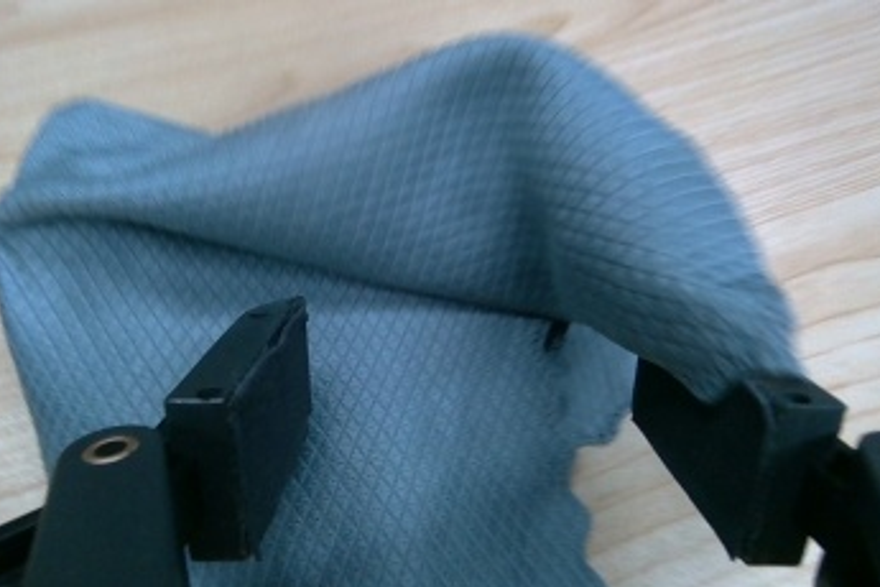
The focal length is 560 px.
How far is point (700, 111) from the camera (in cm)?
16.4
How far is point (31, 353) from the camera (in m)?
0.092
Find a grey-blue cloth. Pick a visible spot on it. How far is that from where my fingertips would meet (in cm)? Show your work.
Where the fingertips would meet: pixel (465, 343), depth ≈ 11.4 cm
Grey-blue cloth: pixel (473, 200), depth ≈ 10.1 cm
Forward = object depth − fingertip depth = 10.1 − 11.4 = -1.3 cm
Right of the fingertips ≈ 0.0 cm
Down from the fingertips ≈ -2.7 cm
Straight-line distance = √(forward² + right² + down²) = √((-1.3)² + 0.0² + (-2.7)²) = 3.0 cm
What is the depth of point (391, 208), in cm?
10.9
